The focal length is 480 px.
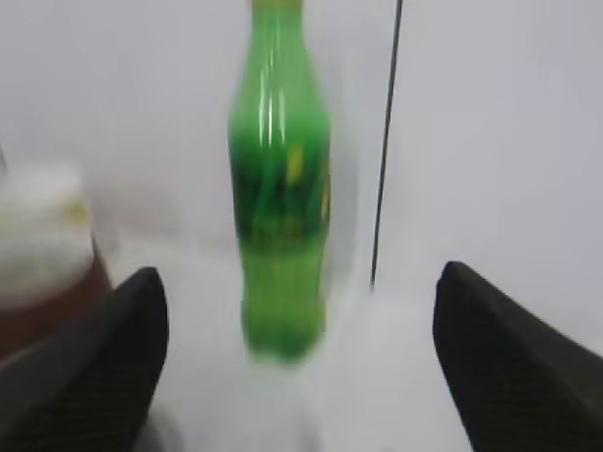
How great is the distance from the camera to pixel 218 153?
0.387 m

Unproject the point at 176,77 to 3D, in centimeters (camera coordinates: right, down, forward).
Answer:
(-9.4, -11.3, 36.3)

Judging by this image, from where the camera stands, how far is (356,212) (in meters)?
0.359

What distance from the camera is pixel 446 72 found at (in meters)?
0.287

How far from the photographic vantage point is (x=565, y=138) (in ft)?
0.941

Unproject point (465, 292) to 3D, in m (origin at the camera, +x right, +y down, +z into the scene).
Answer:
(0.035, 0.014, 0.102)

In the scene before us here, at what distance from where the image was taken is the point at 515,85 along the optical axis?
0.279 meters

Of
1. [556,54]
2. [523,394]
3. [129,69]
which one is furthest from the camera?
[129,69]

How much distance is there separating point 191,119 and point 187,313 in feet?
0.495

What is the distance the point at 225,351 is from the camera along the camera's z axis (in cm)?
30.9

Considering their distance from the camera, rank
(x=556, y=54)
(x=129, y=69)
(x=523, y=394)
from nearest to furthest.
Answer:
1. (x=523, y=394)
2. (x=556, y=54)
3. (x=129, y=69)

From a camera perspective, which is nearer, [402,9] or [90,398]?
[90,398]

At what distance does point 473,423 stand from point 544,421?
0.032 m

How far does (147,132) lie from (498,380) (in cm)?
36.9

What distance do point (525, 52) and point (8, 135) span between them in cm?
43.5

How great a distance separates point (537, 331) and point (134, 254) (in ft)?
1.217

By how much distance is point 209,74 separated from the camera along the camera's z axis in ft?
1.155

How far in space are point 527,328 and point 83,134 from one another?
0.420 m

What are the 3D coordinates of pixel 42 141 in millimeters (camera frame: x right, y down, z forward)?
(-234, -76, 440)

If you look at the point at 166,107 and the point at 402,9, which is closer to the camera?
the point at 402,9

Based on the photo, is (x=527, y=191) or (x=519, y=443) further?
(x=527, y=191)

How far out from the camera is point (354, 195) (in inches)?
13.88

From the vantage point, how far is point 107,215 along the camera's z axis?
45.9cm
